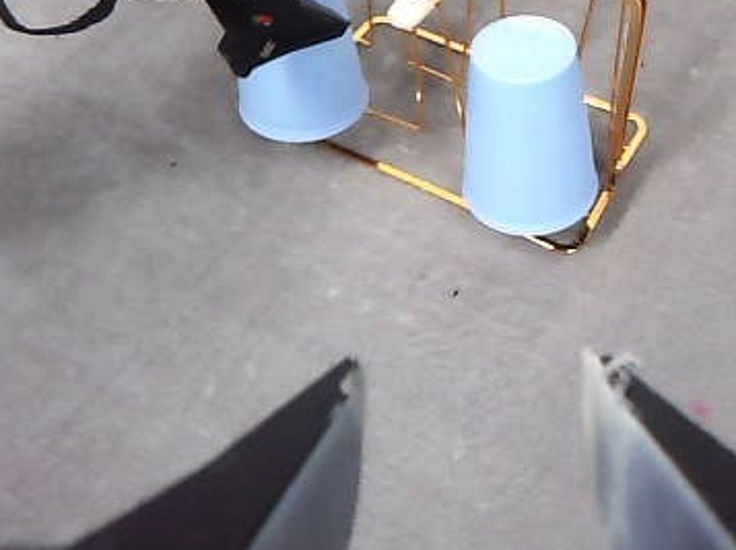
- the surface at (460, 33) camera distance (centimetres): 67.8
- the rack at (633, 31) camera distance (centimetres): 48.9
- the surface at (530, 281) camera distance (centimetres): 56.4
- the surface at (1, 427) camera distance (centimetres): 54.9
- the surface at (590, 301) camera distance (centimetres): 55.2
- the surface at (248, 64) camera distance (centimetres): 51.4
